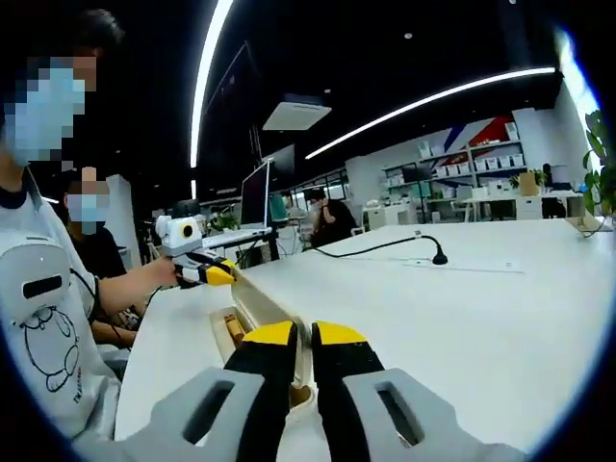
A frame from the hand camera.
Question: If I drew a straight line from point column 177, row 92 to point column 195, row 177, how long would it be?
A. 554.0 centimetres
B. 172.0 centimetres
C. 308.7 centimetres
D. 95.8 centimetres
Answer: C

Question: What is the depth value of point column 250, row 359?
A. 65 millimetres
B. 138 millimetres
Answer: A

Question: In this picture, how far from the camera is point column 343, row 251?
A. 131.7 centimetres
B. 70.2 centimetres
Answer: B

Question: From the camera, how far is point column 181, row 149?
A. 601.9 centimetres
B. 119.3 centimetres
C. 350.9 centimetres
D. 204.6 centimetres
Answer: C

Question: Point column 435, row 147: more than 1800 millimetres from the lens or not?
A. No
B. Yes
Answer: B

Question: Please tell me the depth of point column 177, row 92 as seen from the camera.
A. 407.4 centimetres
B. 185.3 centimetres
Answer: B

